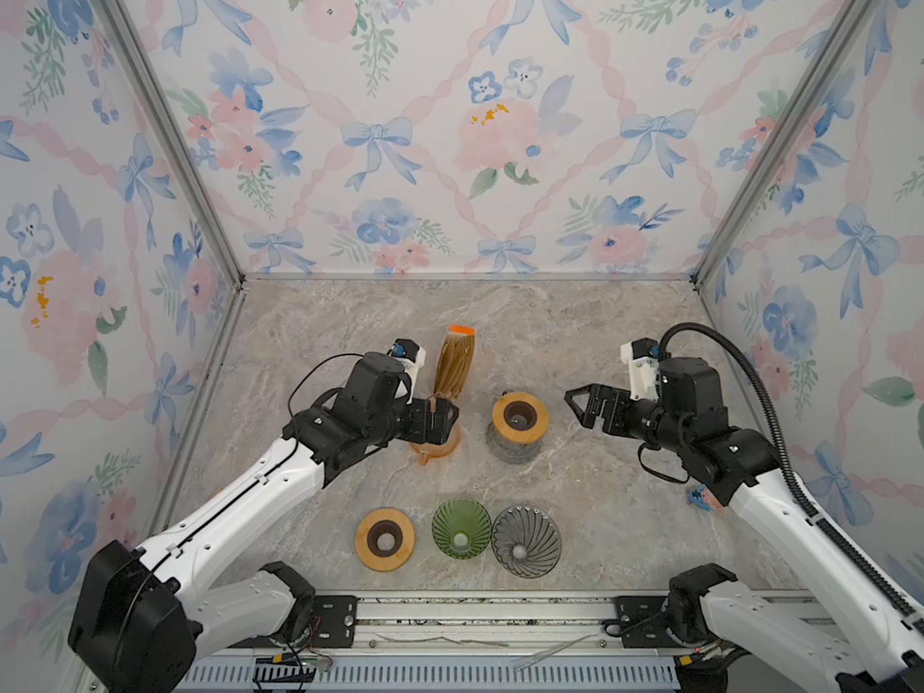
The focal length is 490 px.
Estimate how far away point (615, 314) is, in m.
1.180
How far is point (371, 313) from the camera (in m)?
1.174
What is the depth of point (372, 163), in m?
1.048
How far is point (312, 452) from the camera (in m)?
0.537
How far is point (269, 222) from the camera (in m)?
1.158
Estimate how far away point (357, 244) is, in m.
1.218
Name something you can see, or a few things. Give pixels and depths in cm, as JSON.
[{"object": "grey glass dripper", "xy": [526, 542], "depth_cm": 81.6}, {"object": "grey glass carafe", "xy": [521, 415], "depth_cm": 89.6}, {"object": "wooden ring dripper holder", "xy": [532, 434], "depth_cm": 84.7}, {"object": "orange coffee filter pack", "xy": [453, 373], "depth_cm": 98.2}, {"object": "aluminium base rail", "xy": [407, 643], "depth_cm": 74.4}, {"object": "green glass dripper", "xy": [461, 528], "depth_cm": 83.3}]
